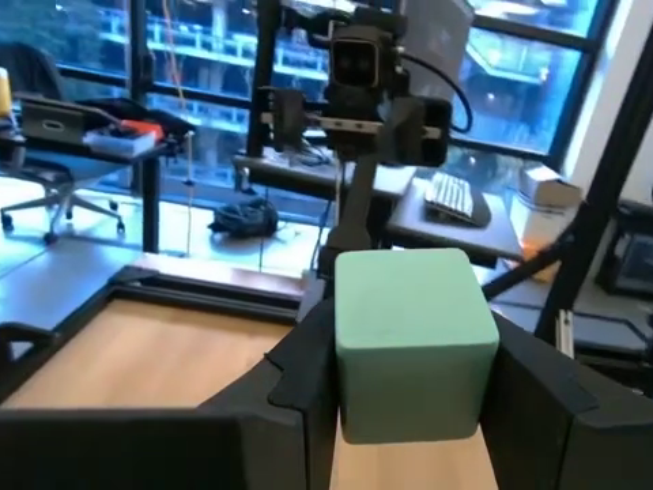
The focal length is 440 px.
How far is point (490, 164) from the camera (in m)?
3.603
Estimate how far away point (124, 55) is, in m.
3.189
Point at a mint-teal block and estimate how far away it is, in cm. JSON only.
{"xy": [412, 334], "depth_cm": 8.2}
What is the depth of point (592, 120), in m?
3.183
